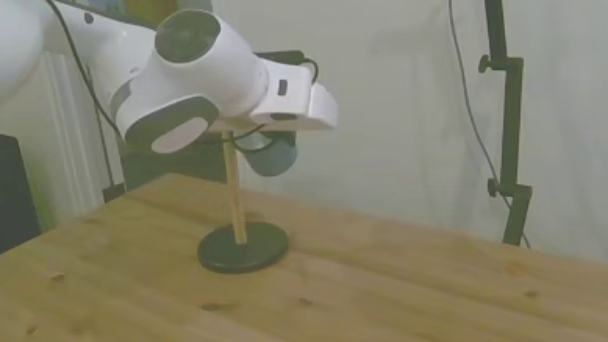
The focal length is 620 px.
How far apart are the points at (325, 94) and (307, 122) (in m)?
0.046
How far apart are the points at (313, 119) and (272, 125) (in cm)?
8.0
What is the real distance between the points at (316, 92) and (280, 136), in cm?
13.8
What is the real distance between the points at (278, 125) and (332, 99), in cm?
8.1
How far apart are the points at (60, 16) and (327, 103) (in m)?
0.335
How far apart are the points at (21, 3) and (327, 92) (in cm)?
38.2
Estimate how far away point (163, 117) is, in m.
0.665
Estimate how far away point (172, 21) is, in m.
0.657
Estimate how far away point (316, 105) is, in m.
0.762
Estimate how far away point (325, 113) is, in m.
0.772
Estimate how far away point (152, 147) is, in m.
0.690
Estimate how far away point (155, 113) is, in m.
0.664
